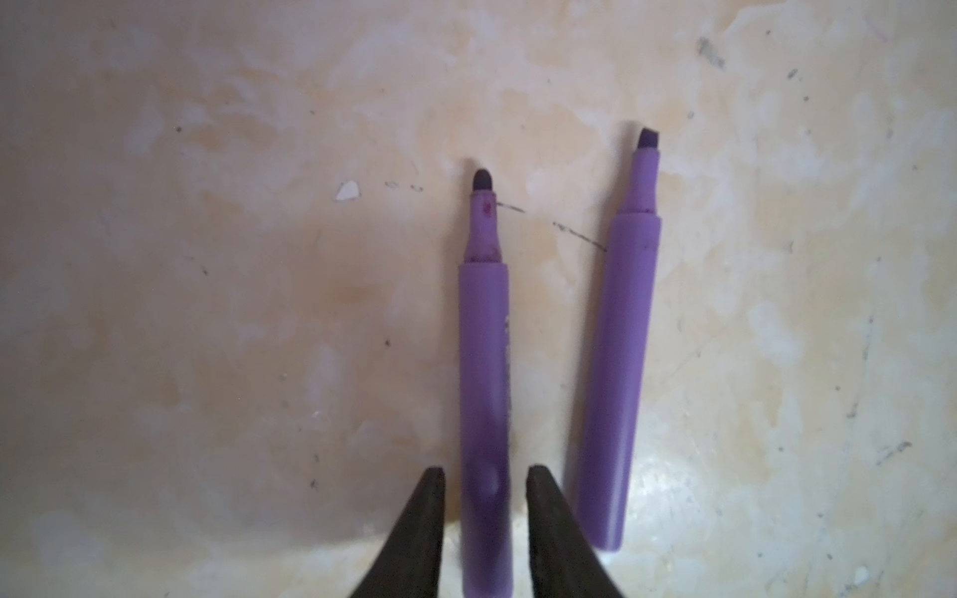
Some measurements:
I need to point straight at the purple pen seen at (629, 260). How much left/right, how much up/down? Right by 4.3 centimetres and up by 5.2 centimetres
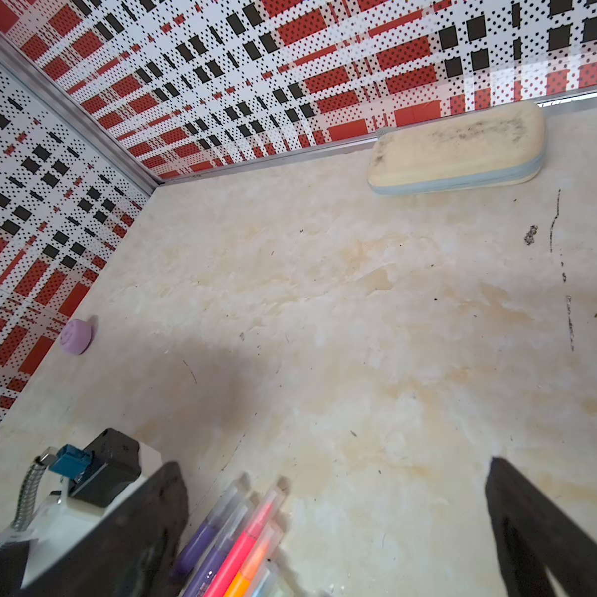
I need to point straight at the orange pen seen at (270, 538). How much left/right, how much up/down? Left by 5.3 centimetres and down by 19.1 centimetres
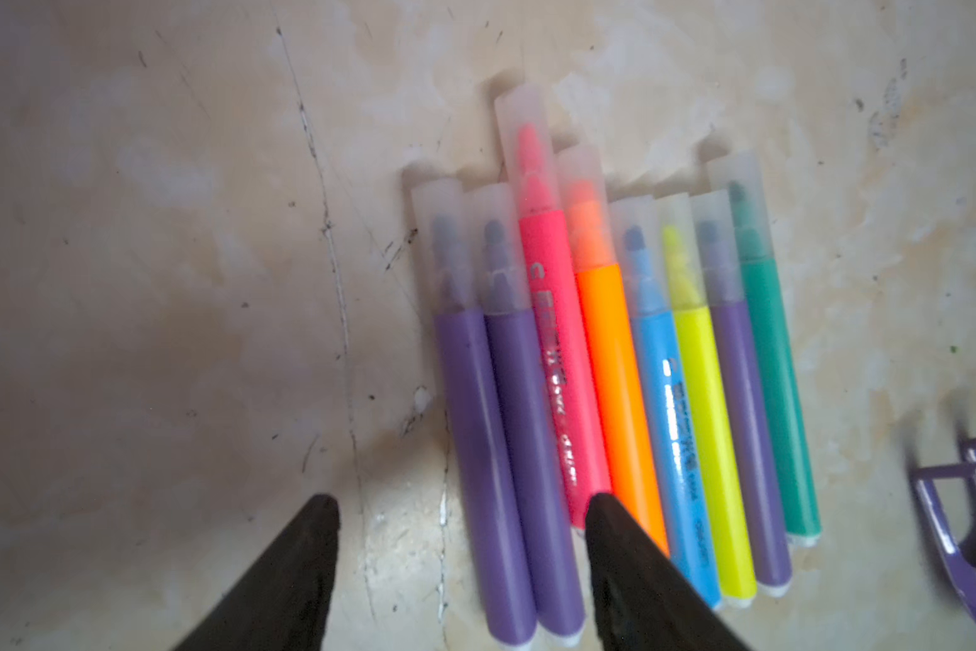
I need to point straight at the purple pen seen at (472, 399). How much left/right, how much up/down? Right by 0.4 centimetres and up by 0.3 centimetres
